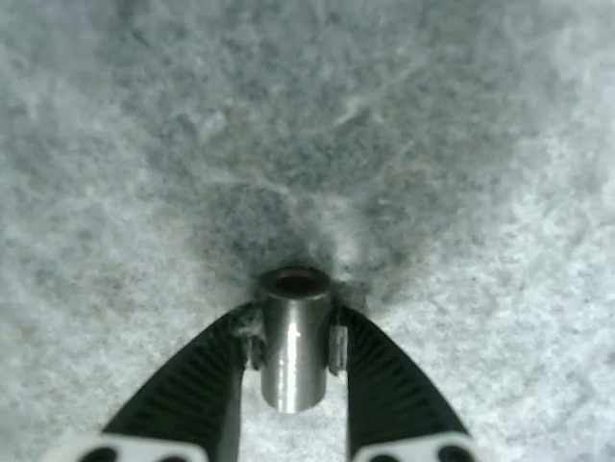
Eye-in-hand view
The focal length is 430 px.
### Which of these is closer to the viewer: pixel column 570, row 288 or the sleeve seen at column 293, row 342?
the sleeve seen at column 293, row 342

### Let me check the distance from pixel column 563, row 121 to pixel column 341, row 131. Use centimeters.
6 cm

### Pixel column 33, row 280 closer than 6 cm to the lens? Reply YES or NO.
NO

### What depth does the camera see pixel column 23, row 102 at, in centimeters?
12 cm

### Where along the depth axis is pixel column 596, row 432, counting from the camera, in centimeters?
16 cm

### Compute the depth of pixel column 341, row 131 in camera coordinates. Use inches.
5 in

